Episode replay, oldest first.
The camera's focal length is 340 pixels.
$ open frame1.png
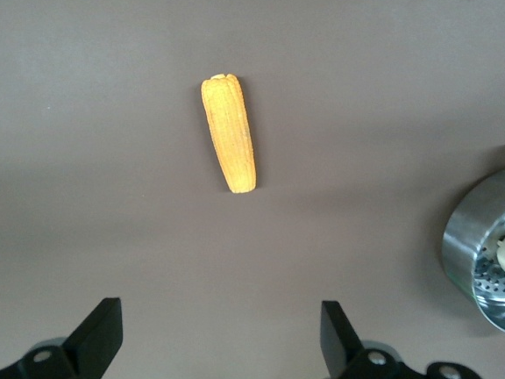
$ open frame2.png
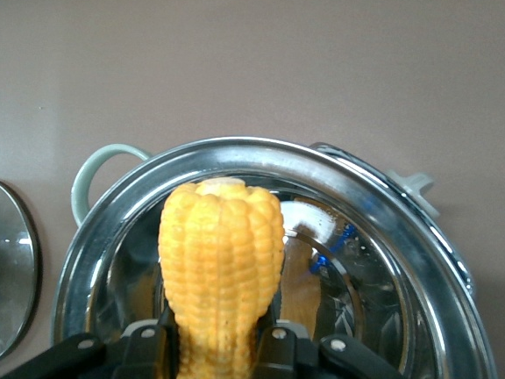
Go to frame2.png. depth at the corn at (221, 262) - 4.5 inches.
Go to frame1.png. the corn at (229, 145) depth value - 16.9 inches.
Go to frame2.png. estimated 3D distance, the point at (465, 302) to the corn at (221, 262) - 4.3 inches.
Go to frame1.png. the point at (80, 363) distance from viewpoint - 4.5 inches.
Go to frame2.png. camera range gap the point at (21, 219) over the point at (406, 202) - 9.7 inches.
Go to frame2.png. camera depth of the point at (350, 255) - 9.3 inches.
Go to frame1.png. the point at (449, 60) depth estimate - 17.2 inches.
